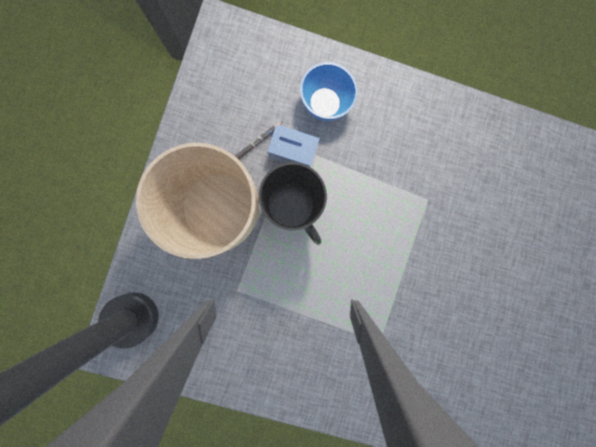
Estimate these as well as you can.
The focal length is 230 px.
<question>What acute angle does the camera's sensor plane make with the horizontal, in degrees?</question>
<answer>4</answer>
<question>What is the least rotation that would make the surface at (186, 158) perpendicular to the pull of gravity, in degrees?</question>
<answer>88</answer>
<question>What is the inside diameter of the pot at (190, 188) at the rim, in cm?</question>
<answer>14.8</answer>
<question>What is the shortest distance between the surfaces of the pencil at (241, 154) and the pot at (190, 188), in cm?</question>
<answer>1.4</answer>
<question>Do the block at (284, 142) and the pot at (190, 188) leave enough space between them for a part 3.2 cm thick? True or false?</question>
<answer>true</answer>
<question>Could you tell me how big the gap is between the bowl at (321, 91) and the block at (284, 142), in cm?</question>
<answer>3.4</answer>
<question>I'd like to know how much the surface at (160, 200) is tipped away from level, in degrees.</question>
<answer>87</answer>
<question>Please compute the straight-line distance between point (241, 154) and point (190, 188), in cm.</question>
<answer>11.2</answer>
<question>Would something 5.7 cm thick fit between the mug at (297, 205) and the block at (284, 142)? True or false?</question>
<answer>false</answer>
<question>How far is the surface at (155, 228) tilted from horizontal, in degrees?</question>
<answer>89</answer>
